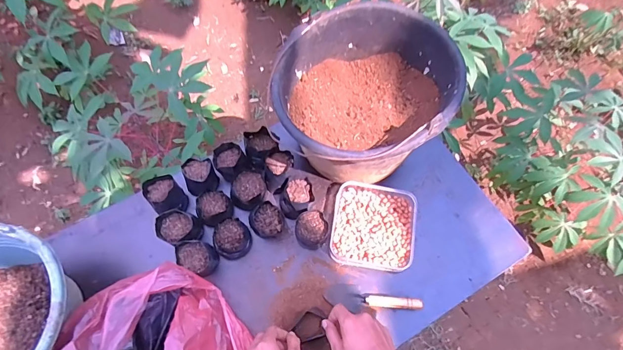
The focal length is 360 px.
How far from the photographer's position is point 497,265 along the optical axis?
693mm

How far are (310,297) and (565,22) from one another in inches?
74.70

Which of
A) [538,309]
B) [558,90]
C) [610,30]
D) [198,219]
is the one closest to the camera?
[198,219]

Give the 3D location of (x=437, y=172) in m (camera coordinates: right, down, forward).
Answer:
(0.263, -0.005, 0.749)

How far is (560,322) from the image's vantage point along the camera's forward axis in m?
1.382

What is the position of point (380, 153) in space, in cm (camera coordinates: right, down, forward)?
(10.1, -3.0, 52.1)

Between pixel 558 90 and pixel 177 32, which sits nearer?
pixel 558 90

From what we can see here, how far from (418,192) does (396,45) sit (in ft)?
0.960

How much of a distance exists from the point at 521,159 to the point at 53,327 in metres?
1.345

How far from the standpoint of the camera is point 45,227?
56.07 inches

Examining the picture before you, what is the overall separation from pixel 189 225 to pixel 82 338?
0.225 m

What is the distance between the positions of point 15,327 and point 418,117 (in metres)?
0.723

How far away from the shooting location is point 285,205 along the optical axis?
0.697 m

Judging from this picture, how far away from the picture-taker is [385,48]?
0.712 meters

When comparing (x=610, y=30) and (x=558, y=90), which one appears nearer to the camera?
(x=558, y=90)

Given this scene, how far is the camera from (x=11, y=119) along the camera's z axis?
1669 mm

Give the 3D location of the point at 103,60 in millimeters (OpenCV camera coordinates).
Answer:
(-836, -462, 1447)

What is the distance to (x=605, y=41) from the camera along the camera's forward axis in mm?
1594

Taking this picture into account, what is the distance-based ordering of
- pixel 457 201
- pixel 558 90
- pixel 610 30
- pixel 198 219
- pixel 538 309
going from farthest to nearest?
pixel 610 30 → pixel 538 309 → pixel 558 90 → pixel 457 201 → pixel 198 219

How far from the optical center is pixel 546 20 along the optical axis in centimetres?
175.7

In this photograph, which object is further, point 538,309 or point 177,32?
point 177,32

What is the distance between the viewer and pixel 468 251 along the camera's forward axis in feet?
2.296

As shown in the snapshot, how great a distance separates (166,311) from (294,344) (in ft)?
0.783
